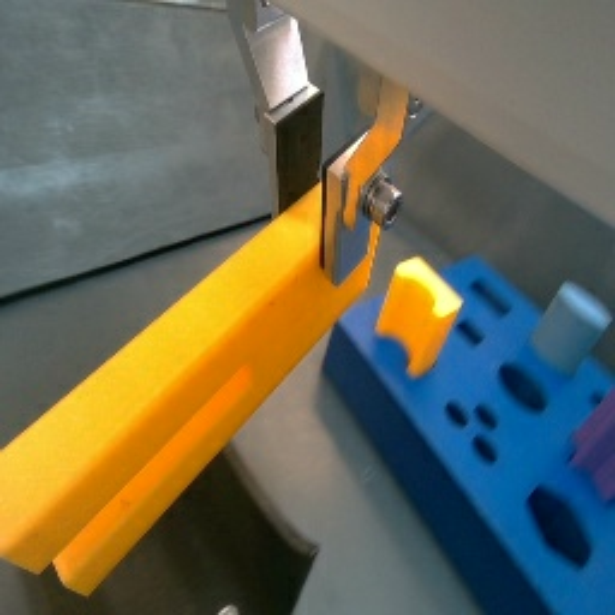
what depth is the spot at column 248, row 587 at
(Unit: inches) approximately 8.8 inches
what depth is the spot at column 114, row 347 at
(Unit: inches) approximately 12.4 inches
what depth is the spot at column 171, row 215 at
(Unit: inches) approximately 15.9 inches
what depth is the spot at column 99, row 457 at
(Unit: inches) approximately 4.0 inches
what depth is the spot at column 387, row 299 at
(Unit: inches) approximately 12.1 inches
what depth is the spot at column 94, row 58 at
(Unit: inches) approximately 14.7 inches
